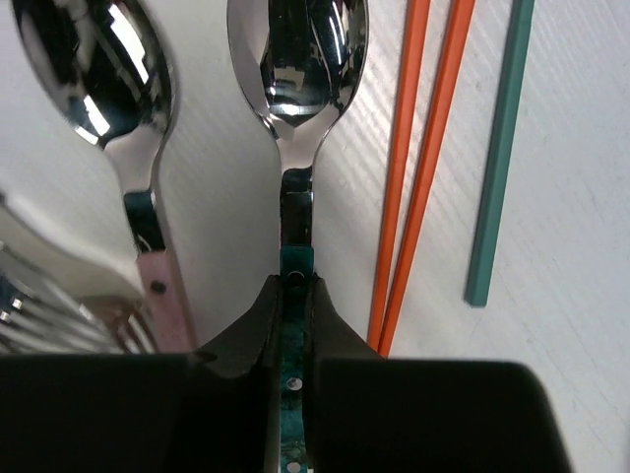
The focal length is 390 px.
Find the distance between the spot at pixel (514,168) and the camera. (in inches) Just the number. 5.7
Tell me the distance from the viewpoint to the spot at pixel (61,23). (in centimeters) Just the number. 10.5
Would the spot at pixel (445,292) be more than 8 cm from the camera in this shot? Yes
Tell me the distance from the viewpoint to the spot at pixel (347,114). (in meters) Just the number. 0.137
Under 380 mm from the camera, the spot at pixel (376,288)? Yes
